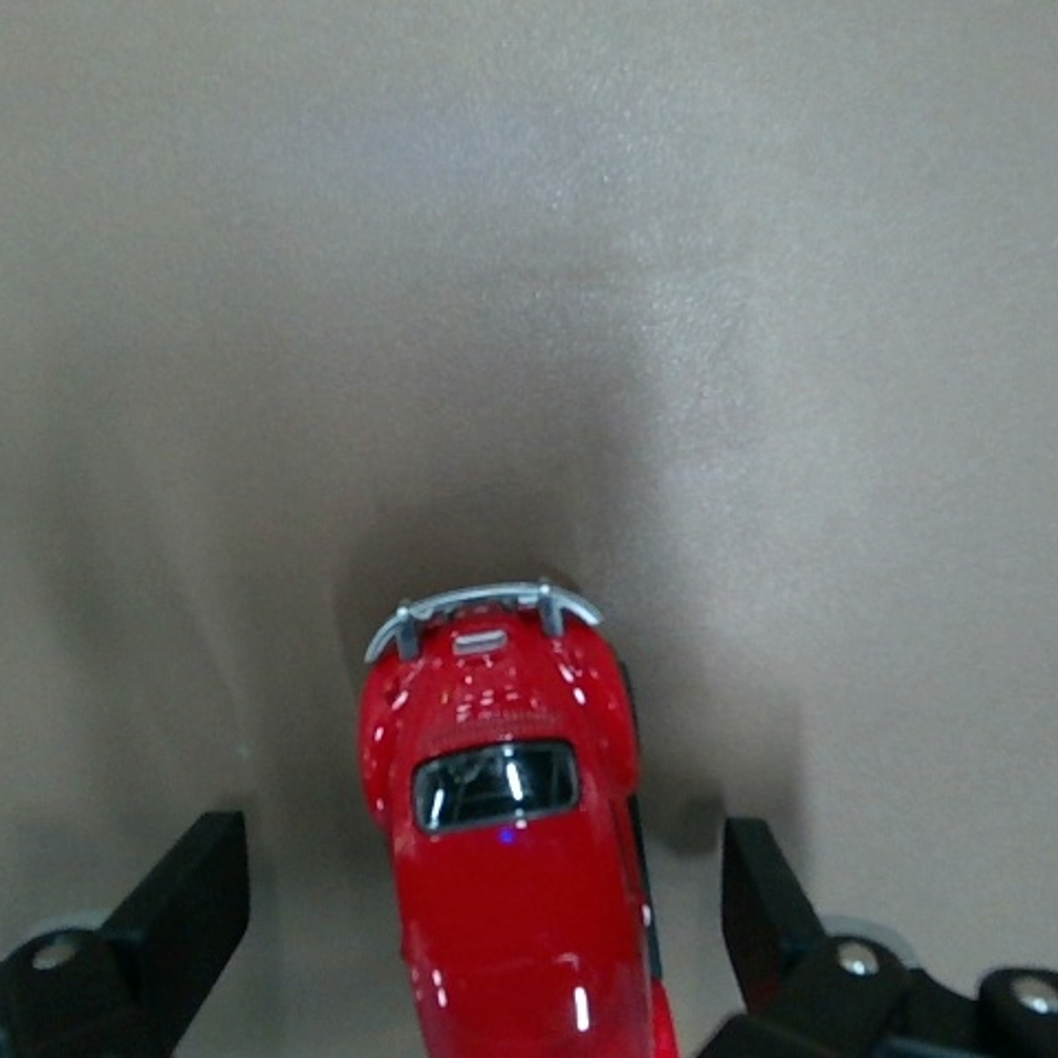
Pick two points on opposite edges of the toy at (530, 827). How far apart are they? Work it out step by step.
Real span ≈ 3.7 cm
Edges: (390, 845), (635, 814)
Apparent span = √((635 - 390)² + (845 - 814)²) = 247 px
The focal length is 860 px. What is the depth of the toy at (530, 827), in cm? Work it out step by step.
Depth = focal length · real span / apparent span = 860 · 3.7 / 247 = 12.9 cm
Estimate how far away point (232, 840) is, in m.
0.144
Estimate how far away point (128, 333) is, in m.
0.142
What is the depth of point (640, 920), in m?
0.124
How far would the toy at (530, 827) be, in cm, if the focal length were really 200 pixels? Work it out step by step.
Depth = focal length · real span / apparent span = 200 · 3.7 / 247 = 3.0 cm
